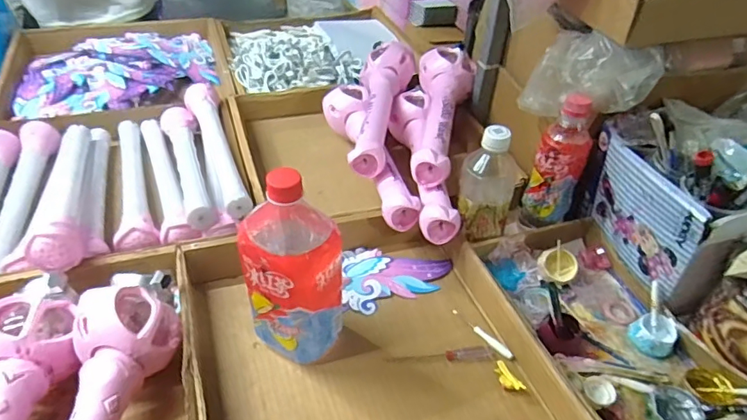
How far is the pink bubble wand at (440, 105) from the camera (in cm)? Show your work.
Endpoints: (448, 47), (436, 186)
Real size ≈ 20.8 cm
Size in pixels = √((448 − 436)² + (186 − 47)²) = 140 px
Focal length ≈ 490 px
Distance = focal length × real size / size in pixels = 490 × 20.8 / 140 = 72.8 cm
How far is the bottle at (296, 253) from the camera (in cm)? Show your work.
Endpoints: (289, 166), (293, 362)
Real size ≈ 19.3 cm
Size in pixels = √((293 − 289)² + (362 − 166)²) = 196 px
Distance = focal length × real size / size in pixels = 490 × 19.3 / 196 = 48.2 cm
